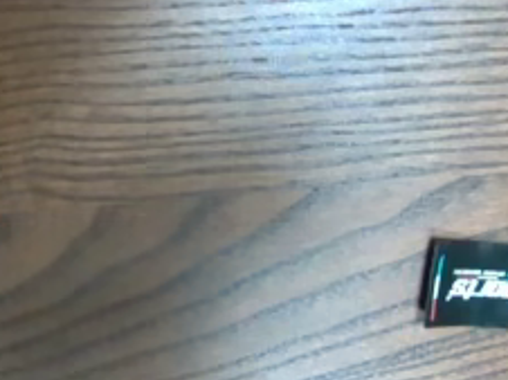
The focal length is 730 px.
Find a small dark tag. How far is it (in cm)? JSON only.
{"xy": [486, 282], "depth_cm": 24.5}
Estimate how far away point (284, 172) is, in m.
0.227
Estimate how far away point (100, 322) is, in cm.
23.0
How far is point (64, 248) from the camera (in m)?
0.222
